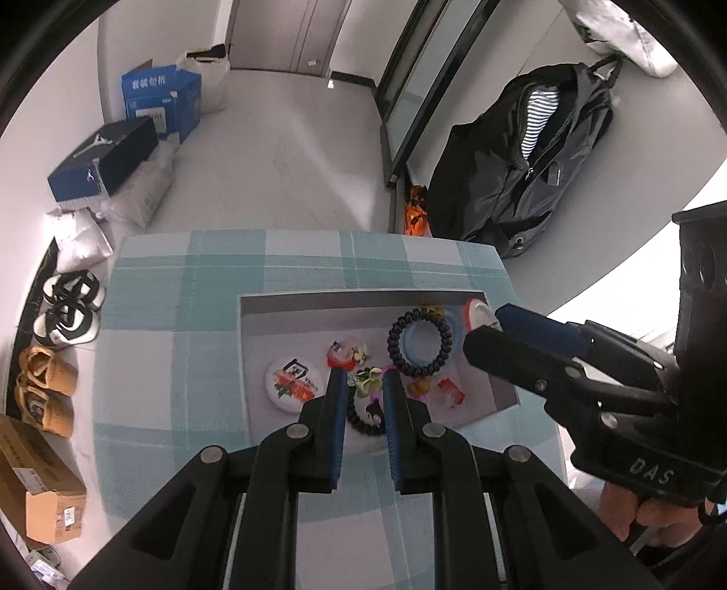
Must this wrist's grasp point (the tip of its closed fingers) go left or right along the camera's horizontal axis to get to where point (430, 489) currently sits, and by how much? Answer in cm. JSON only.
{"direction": "right", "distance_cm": 1.9}

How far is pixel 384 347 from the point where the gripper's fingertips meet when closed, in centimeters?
9.9

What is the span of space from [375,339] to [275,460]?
0.17 m

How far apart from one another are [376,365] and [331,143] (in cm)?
120.9

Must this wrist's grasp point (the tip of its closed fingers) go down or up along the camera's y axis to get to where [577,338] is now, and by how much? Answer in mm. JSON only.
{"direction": "up", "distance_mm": 19}

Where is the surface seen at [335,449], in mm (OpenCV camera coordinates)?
(-8, 40, 73)

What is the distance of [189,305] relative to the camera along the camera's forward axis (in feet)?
0.63

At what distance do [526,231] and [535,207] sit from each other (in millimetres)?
47

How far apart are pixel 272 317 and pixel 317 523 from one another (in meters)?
0.15

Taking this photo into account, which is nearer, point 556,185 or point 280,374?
point 280,374

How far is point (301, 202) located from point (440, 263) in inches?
28.35

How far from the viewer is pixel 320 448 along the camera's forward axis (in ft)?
0.24

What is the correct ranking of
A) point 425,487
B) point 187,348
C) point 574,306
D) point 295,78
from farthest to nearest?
point 295,78, point 574,306, point 187,348, point 425,487

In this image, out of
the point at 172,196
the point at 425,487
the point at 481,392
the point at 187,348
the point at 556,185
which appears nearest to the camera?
the point at 425,487

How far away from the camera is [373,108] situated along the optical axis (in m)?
1.47

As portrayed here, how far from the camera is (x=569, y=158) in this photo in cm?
29.6

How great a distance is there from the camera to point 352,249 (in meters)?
0.27

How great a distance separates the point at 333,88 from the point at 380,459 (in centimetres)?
214.1

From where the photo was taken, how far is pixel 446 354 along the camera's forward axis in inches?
8.13

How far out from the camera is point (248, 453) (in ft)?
0.24

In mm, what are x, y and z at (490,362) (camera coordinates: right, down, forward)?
(53, 22, 108)

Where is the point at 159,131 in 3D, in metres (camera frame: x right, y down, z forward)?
(-0.836, -0.732, 0.741)

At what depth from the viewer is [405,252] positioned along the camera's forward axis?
11.37 inches

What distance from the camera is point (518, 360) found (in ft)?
0.32

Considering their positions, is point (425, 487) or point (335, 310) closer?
point (425, 487)

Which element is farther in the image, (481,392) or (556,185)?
(556,185)

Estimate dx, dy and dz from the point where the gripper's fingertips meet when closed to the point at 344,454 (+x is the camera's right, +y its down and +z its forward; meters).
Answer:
(-0.013, 0.070, 0.052)
